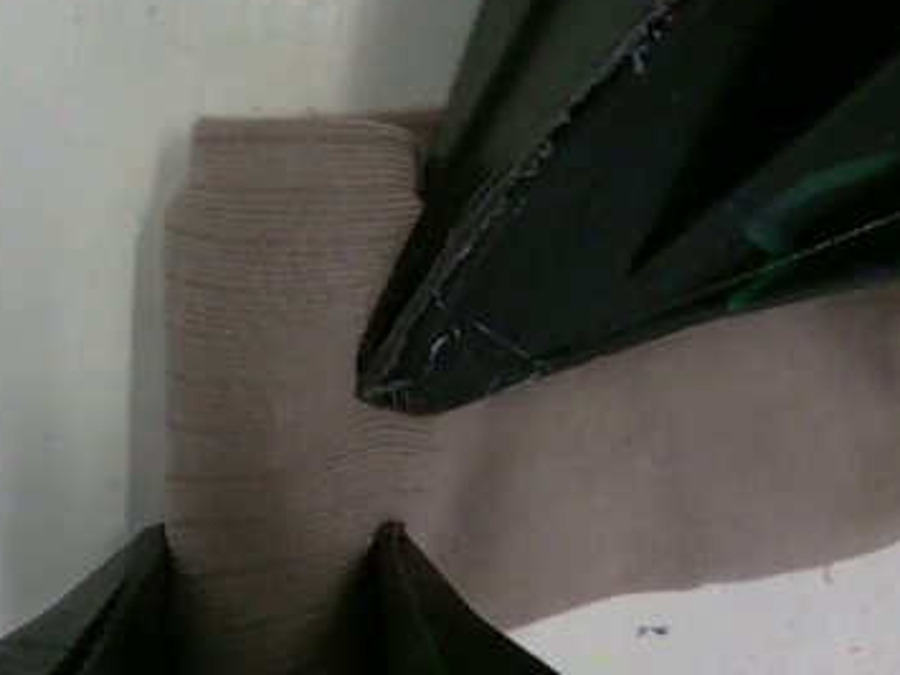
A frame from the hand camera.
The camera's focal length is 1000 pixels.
Operator: Estimate the distance from the fingertips to the taupe sock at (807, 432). Use metres. Leave out the unit.
Robot: 0.092
